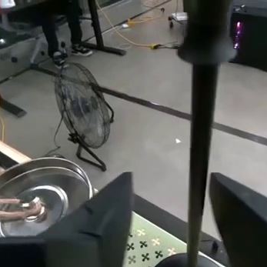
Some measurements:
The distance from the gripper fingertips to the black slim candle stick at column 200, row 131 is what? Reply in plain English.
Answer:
Measured at the fingertips, my distance to the black slim candle stick at column 200, row 131 is 4.5 centimetres.
